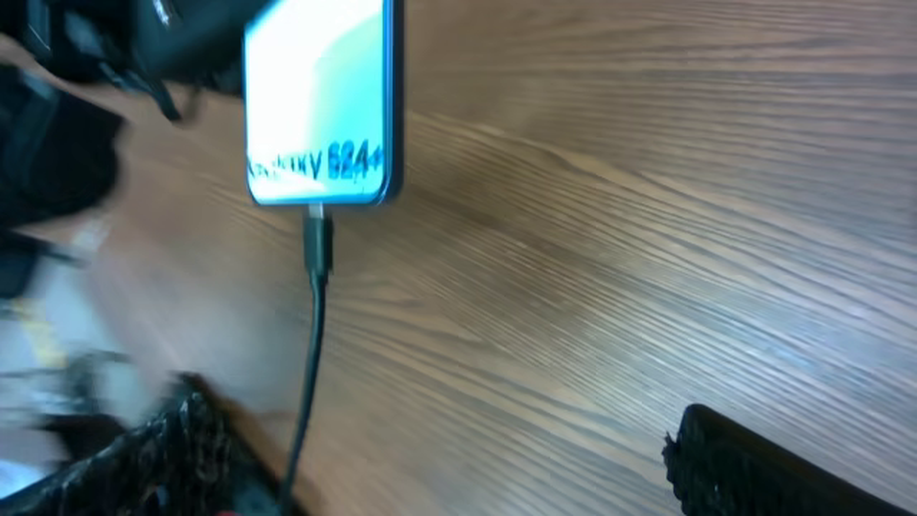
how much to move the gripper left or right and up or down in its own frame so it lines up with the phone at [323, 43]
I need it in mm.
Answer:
left: 42 mm; up: 71 mm
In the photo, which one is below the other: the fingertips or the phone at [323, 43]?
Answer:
the fingertips
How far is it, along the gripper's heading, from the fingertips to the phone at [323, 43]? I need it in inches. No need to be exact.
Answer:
~4 in
